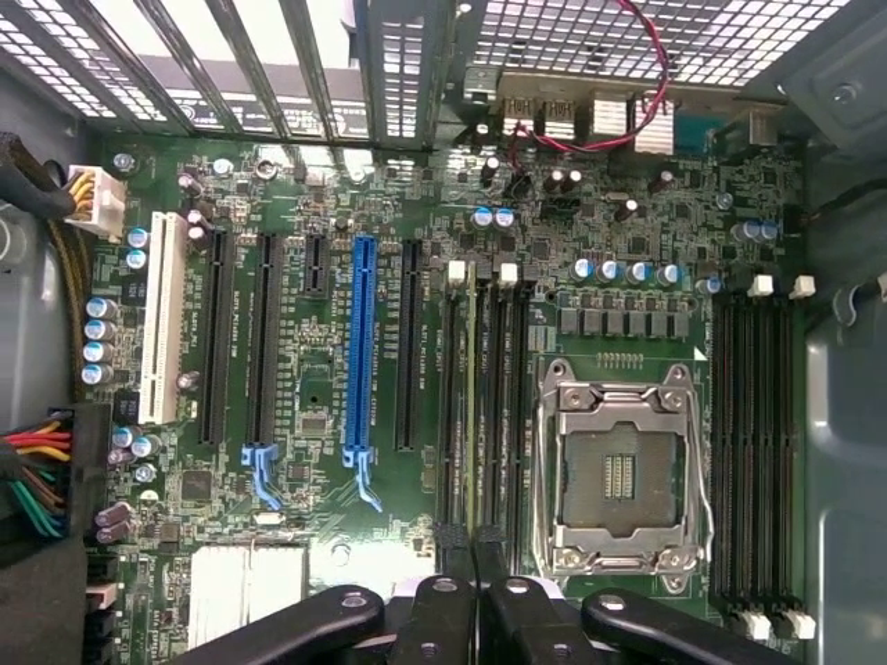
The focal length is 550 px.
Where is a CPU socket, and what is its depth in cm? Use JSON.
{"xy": [620, 498], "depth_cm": 24.0}
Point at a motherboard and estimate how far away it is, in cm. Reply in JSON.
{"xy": [355, 359], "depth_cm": 23.0}
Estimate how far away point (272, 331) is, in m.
0.234
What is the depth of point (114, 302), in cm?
22.8
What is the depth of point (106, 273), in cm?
22.9
